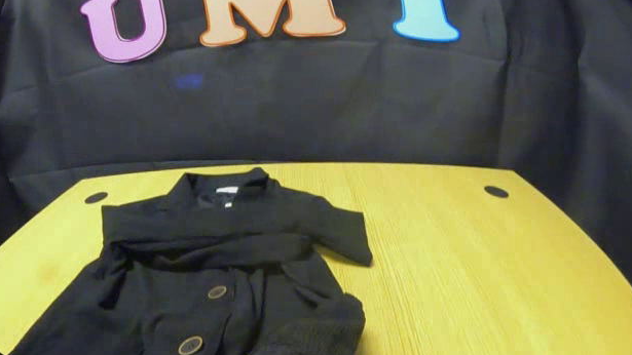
is the point at x=68, y=231 further away than 300 mm from cam
(yes/no)
Yes.
What's the range from the camera to the point at x=77, y=130? Give it in millimetres.
871
Tell me the distance from the viewpoint to the point at x=495, y=241. Give it in millimetres.
468
